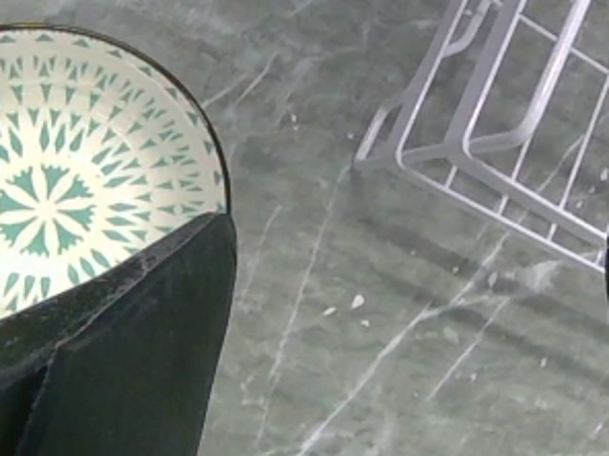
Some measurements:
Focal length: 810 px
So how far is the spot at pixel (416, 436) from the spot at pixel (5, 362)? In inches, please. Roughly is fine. The distance is about 12 inches.
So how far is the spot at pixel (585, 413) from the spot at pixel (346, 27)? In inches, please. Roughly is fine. The distance is about 9 inches.
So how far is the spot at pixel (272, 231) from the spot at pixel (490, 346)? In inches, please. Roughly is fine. The distance is about 5 inches.
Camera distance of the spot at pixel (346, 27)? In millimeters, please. 350 millimeters from the camera.
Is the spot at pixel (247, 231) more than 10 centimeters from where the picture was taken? Yes.
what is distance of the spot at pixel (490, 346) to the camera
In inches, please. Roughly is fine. The depth is 15 inches.
